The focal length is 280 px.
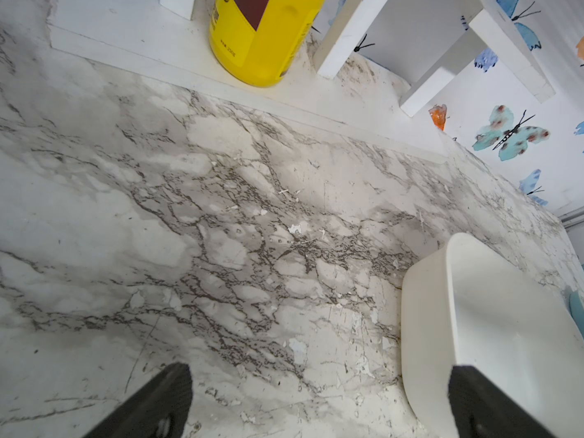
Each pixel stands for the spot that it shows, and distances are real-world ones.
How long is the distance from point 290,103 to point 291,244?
0.441 ft

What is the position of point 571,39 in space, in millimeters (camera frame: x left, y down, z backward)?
(-420, -253, -376)

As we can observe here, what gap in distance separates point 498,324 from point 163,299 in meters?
0.364

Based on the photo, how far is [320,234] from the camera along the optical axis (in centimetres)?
24.8

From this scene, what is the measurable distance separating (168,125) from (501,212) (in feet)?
1.741

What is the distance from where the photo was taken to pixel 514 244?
0.439 m

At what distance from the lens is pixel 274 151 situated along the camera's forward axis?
261 millimetres

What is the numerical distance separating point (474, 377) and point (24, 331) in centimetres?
18.8

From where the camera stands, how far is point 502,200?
49.2 centimetres

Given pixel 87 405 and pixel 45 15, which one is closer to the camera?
pixel 87 405

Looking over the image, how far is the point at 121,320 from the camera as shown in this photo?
158mm

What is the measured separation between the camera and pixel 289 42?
0.735ft

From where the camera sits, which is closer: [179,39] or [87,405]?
[87,405]

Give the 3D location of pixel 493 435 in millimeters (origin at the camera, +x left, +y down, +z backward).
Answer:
(-52, 52, -66)

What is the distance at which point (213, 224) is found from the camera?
205mm

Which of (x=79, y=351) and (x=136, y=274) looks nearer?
(x=79, y=351)

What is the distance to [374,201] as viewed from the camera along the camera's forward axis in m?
0.303

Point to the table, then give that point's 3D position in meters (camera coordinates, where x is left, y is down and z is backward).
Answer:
[134,226], at (0.095, 0.004, -0.180)
